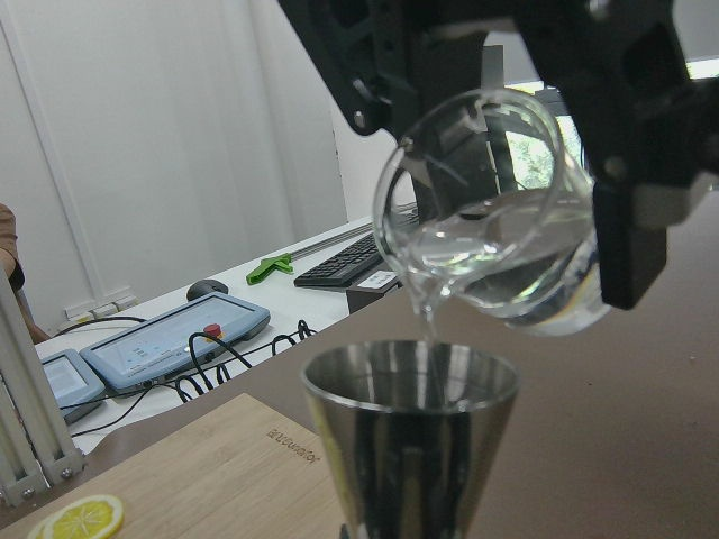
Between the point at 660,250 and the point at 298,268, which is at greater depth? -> The point at 298,268.
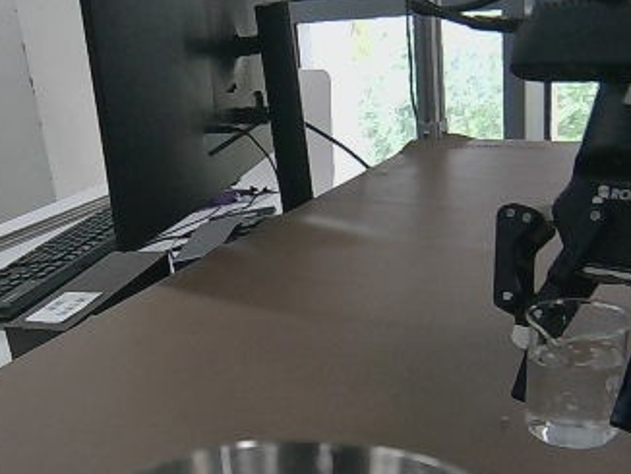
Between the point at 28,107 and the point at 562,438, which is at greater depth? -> The point at 28,107.
